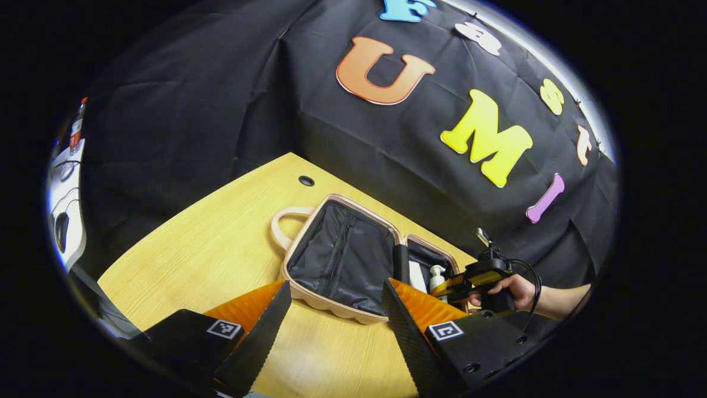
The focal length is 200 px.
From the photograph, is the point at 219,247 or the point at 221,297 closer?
the point at 221,297

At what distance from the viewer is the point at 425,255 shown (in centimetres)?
50.1

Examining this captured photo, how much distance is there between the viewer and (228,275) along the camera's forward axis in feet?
0.737

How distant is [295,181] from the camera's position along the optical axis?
53.5 cm

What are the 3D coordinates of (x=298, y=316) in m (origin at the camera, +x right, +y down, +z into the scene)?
(-0.082, 0.204, 0.230)

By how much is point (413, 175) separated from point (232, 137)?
0.690 m

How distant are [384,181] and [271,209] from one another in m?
0.418

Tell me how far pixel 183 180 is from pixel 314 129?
1.889 ft

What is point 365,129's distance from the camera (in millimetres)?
590

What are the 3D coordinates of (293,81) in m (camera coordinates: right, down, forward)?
(-0.197, -0.462, 0.509)

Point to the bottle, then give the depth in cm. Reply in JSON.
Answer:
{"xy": [437, 275], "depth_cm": 46.1}

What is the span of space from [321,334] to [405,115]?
26.42 inches

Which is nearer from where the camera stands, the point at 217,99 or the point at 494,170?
the point at 217,99

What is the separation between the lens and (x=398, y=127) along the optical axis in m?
0.568

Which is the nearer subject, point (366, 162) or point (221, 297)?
point (221, 297)

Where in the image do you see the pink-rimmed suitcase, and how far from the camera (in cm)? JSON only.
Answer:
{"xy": [325, 301], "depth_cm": 23.0}

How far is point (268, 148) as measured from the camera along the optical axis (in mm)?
669

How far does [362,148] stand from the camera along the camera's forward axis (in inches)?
24.61

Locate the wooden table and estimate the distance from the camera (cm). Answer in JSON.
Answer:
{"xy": [212, 243], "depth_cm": 24.7}

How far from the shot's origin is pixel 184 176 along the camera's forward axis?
522mm
